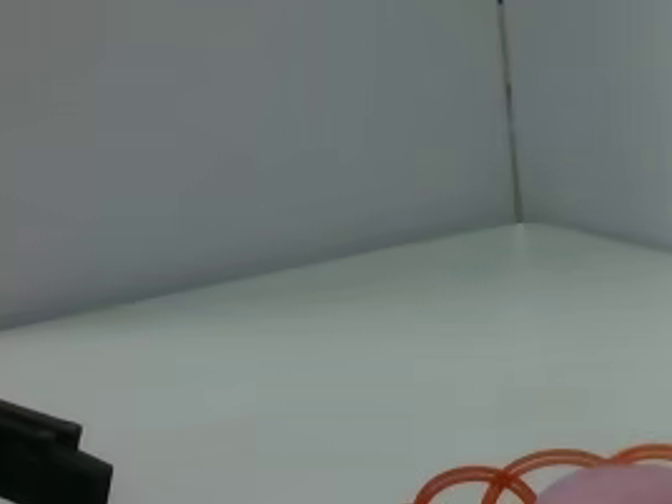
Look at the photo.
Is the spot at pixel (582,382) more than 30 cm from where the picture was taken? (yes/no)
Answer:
yes
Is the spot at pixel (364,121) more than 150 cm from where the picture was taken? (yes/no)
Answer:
no
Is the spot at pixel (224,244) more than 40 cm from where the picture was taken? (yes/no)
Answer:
yes
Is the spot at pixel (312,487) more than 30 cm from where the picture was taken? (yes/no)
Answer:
yes
